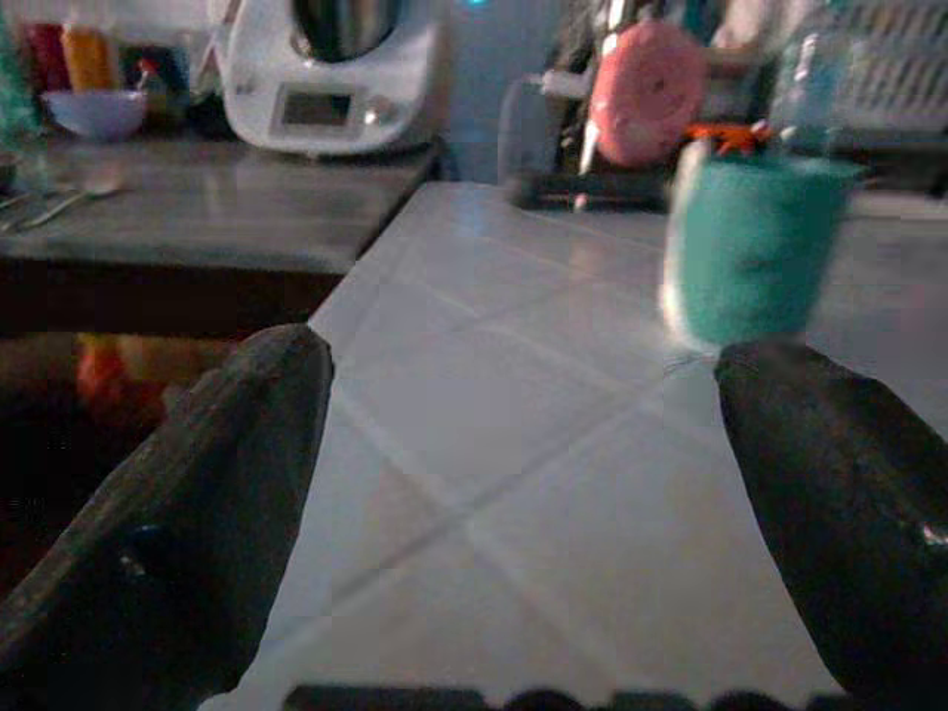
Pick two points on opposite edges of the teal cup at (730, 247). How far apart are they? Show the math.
Physical size ≈ 7.6 cm
Opposite edges: (667, 233), (825, 270)
Size in the image = √((825 - 667)² + (270 - 233)²) = 162 px
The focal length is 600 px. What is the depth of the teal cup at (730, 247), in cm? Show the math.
Distance from the camera = focal length · physical size / size in the image = 600 · 7.6 / 162 = 28.1 cm
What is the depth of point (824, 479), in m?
0.07
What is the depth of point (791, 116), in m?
0.64
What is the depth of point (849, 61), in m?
0.61
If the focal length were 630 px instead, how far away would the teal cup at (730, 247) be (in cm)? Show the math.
Distance from the camera = focal length · physical size / size in the image = 630 · 7.6 / 162 = 29.6 cm
